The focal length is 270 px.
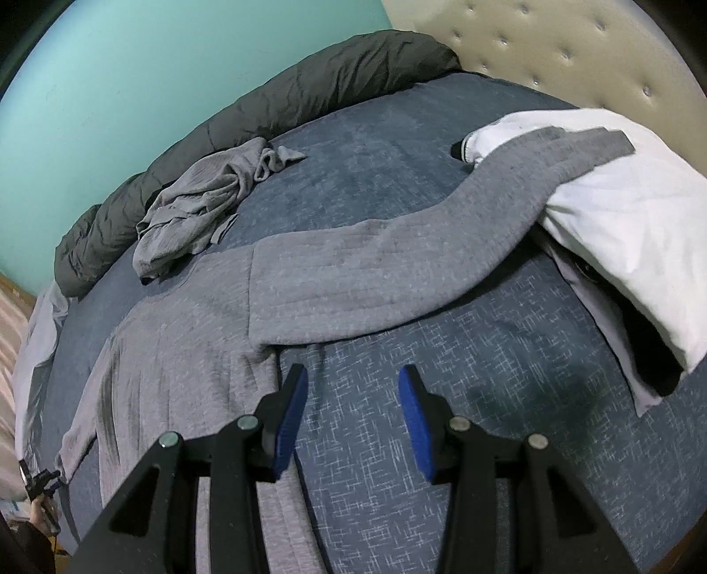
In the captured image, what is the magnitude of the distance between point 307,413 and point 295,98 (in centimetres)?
76.2

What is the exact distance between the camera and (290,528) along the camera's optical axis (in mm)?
178

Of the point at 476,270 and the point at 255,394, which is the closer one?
the point at 476,270

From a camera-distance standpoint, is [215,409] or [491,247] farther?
[215,409]

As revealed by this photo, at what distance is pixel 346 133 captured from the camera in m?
0.55

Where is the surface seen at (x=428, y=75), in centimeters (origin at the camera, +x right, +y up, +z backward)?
(21.5, 65.0, -54.8)

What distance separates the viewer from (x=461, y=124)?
420 millimetres

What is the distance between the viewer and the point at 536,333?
0.20 meters

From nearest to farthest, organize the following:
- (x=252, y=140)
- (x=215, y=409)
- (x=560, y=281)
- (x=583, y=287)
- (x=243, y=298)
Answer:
(x=583, y=287), (x=560, y=281), (x=215, y=409), (x=243, y=298), (x=252, y=140)

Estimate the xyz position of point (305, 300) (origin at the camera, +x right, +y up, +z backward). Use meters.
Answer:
(-0.054, 0.004, -0.305)

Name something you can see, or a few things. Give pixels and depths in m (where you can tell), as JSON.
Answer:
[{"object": "blue bed sheet", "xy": [486, 398], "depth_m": 0.196}, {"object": "grey sweater", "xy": [177, 353], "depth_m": 0.341}, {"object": "tufted headboard", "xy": [553, 44]}, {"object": "rolled dark duvet", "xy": [265, 102], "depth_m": 0.590}, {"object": "white pillow", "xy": [619, 212]}, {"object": "crumpled grey garment", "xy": [199, 212], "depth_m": 0.480}]

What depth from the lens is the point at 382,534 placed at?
0.16 metres

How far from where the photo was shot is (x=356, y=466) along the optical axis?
0.20 m

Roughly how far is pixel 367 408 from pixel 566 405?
177 millimetres

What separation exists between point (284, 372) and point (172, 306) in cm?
28.8

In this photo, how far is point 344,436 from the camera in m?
0.23

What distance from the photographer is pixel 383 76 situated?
1.825 feet

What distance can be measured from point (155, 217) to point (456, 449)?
2.291 feet
